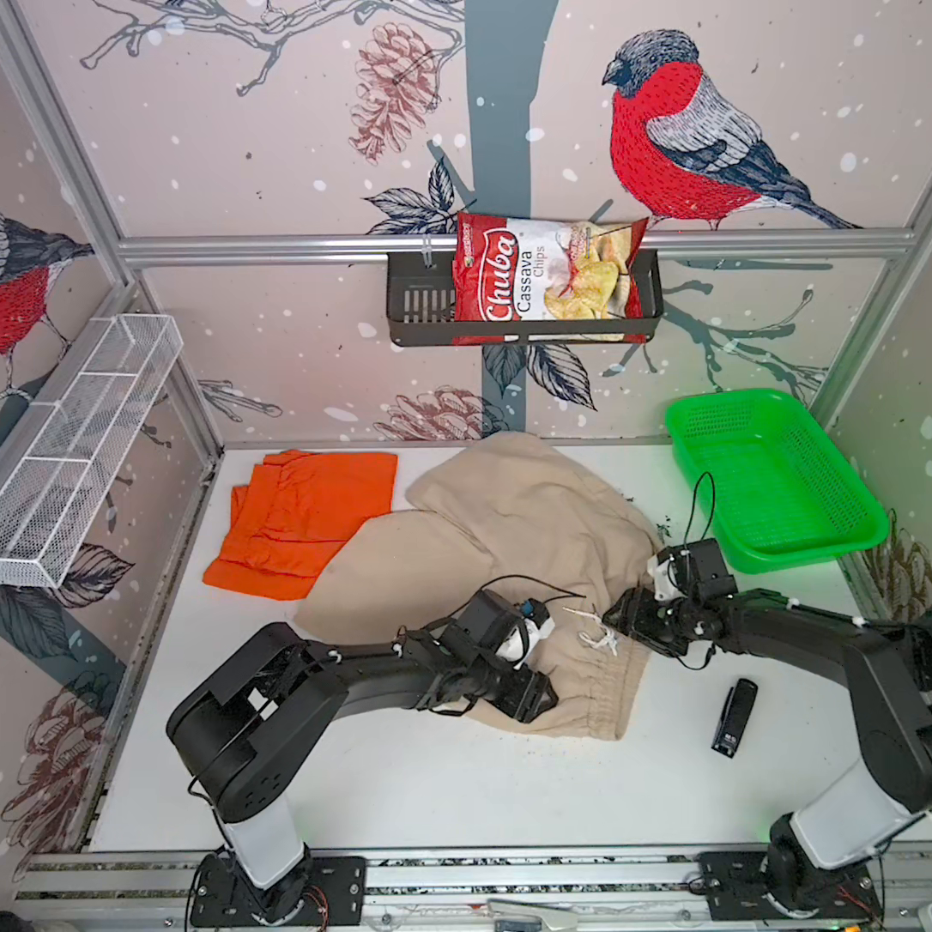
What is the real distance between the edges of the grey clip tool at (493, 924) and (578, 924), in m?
0.097
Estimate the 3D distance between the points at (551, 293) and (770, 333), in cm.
45.3
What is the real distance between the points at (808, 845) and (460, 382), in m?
0.870
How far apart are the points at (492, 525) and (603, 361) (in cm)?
36.7
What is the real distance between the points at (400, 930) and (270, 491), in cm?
70.1
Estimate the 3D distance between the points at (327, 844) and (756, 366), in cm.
104.7
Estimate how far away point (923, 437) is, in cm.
93.9
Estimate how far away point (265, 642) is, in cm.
50.8
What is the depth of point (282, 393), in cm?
119.0
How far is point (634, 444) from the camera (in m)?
1.266
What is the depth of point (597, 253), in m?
0.863
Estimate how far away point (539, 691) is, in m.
0.806
